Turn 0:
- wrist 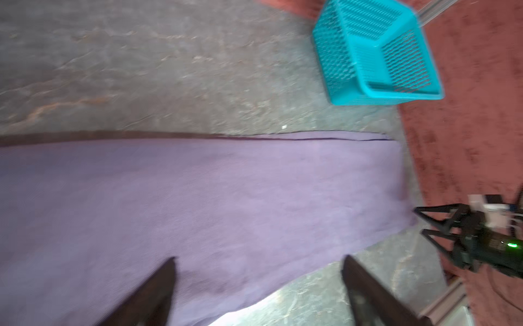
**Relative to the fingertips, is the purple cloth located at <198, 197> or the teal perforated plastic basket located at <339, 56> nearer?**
the purple cloth

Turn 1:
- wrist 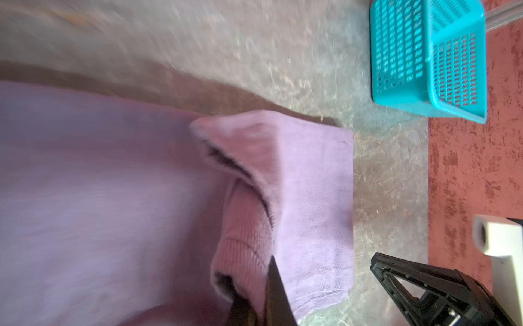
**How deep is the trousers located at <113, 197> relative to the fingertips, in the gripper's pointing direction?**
about 0.062m

